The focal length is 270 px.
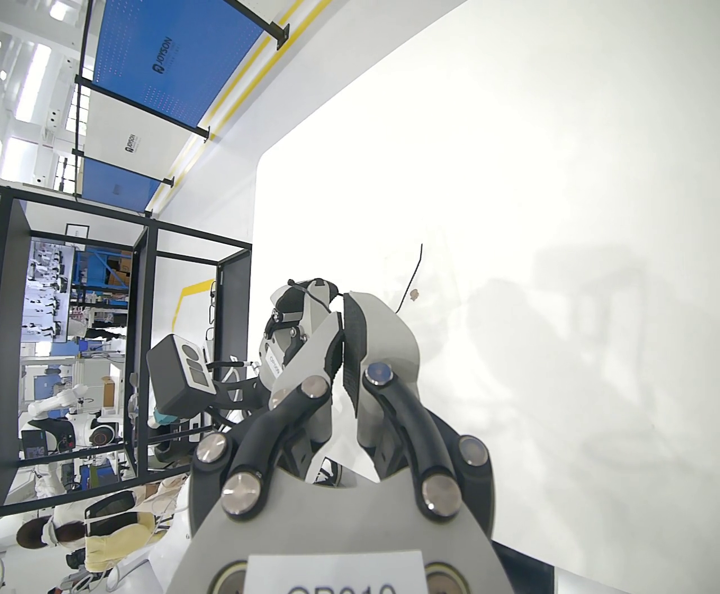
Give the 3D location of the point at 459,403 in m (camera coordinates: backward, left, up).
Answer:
(-0.280, -0.114, -0.107)

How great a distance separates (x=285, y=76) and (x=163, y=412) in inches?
104.68

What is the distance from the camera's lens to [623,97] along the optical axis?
0.646ft

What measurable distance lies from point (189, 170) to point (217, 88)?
52.34 inches

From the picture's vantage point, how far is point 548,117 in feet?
0.788

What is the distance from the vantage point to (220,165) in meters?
2.779

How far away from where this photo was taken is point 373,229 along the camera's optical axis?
1.269 ft

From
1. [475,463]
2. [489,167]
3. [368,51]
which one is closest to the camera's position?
[475,463]

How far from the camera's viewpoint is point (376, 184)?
0.394 metres

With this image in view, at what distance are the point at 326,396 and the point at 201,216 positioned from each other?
340.1 cm

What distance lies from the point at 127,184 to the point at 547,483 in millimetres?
5077

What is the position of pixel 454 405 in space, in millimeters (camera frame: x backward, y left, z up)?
(-284, -109, -111)

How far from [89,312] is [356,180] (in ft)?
11.792

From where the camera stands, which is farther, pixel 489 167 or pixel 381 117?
pixel 381 117

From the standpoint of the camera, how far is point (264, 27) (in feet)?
6.673

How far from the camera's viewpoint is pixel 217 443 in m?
0.072

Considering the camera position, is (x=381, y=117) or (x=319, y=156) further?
(x=319, y=156)

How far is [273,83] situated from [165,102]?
134.6 cm

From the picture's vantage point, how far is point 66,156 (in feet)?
10.942

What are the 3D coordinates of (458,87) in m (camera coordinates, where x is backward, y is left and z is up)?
(-0.311, -0.134, 0.260)

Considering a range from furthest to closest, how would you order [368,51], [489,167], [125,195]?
[125,195], [368,51], [489,167]

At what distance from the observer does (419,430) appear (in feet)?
0.231

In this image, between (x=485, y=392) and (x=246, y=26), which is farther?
(x=246, y=26)
